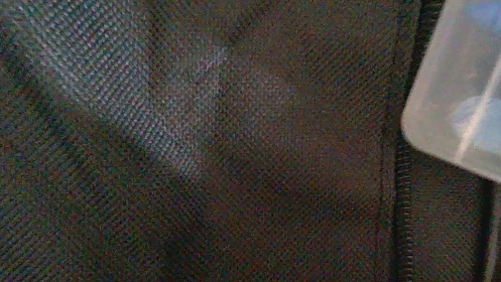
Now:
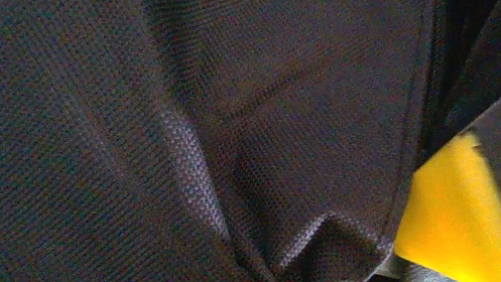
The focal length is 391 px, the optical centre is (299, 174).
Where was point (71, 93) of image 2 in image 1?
out of view
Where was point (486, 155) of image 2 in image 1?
moved
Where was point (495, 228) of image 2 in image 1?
moved
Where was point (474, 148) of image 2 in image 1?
moved
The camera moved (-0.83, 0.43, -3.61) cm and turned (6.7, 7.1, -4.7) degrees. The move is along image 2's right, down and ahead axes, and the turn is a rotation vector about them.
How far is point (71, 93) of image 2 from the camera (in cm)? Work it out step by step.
Match in image 1: out of view, so can't triangulate
Depth ≈ 7.8 cm
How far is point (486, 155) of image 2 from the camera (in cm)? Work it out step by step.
Match in image 1: it moved, so can't triangulate
Depth ≈ 6.9 cm
